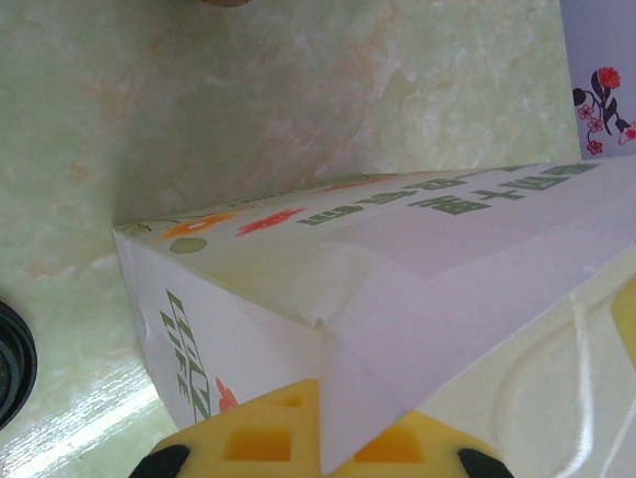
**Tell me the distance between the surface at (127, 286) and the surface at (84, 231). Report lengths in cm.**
About 4.3 cm

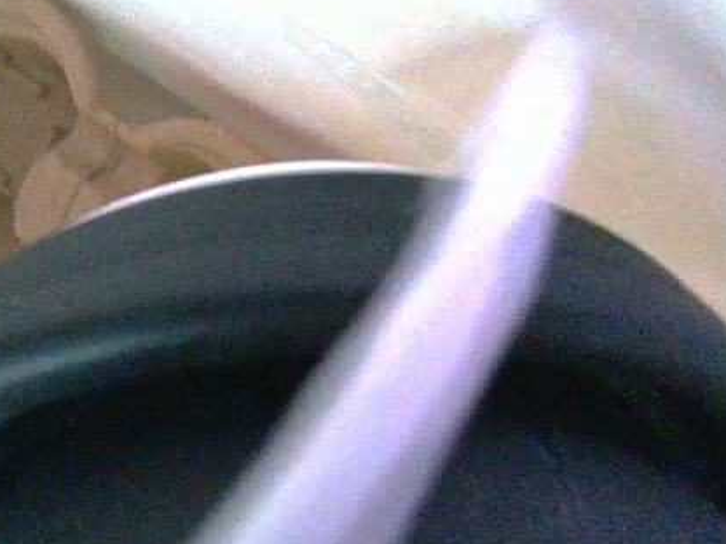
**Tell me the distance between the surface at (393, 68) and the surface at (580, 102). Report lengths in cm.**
About 9.1 cm

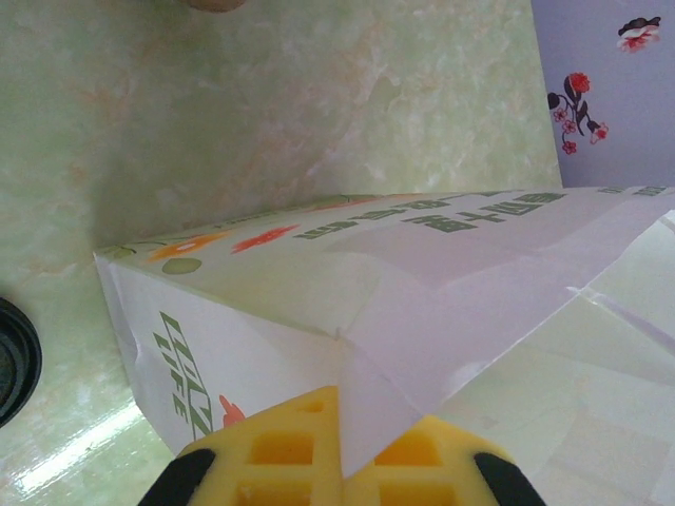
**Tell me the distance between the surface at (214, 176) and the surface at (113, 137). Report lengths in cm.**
About 7.2 cm

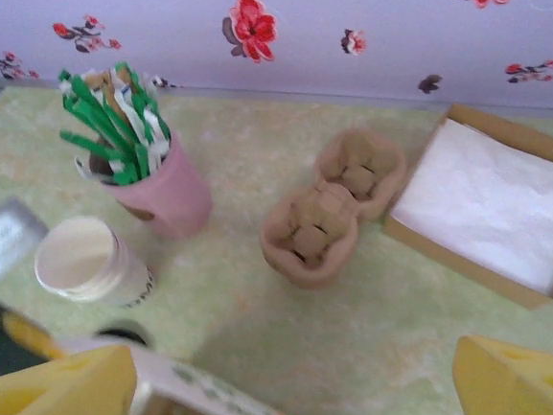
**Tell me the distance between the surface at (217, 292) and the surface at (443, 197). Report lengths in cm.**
About 33.5 cm

